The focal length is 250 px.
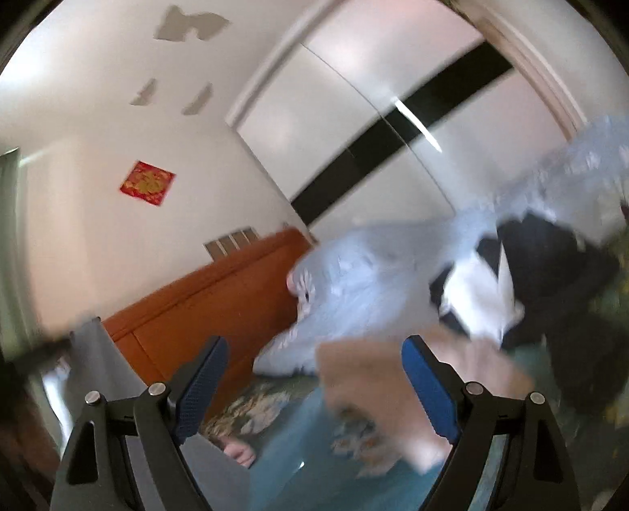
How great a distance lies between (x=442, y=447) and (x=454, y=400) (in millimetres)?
253

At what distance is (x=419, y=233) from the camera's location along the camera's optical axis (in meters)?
1.00

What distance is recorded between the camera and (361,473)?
264 millimetres

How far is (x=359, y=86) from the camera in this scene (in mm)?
1402

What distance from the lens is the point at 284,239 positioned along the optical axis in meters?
1.73

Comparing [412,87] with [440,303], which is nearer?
[440,303]

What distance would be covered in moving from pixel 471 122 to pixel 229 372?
1921 millimetres

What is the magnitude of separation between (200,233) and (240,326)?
0.70m

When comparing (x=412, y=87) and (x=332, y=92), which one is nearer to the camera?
(x=412, y=87)

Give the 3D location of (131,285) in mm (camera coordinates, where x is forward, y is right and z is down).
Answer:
(1048, -970, 140)

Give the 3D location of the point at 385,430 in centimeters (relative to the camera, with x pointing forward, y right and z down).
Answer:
(27.1, 9.9, 24.1)

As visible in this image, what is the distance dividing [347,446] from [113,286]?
1.29 metres

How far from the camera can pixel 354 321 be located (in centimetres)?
75.9

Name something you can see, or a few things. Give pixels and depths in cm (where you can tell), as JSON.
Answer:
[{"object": "shirt", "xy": [88, 357]}, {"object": "red sign", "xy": [148, 183], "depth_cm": 138.9}]

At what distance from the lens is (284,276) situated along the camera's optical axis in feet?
4.98

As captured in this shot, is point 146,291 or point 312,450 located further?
point 146,291

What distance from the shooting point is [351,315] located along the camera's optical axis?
0.81m

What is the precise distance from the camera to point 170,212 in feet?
4.64
